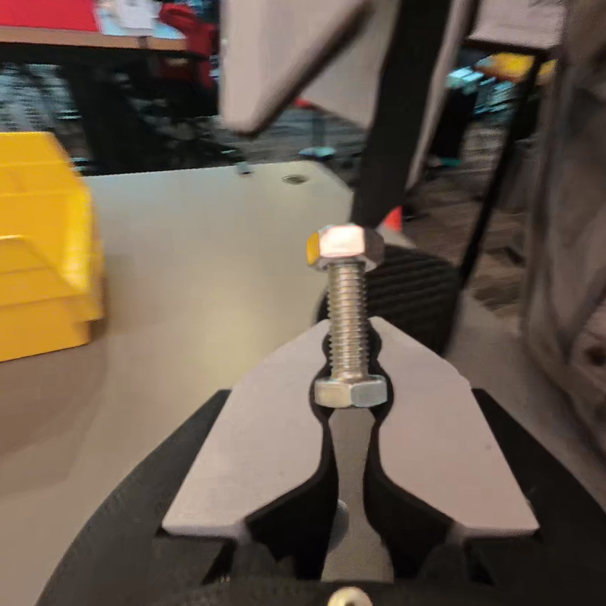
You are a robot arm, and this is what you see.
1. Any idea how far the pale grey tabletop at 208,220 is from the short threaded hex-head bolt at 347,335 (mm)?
about 457 millimeters
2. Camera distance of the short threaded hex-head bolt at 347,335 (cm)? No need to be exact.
about 9 centimeters
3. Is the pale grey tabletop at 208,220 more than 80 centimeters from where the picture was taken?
no
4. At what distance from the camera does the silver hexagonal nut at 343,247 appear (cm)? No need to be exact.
about 9 centimeters
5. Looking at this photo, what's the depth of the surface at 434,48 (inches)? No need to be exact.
about 4 inches
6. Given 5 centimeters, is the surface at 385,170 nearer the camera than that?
no
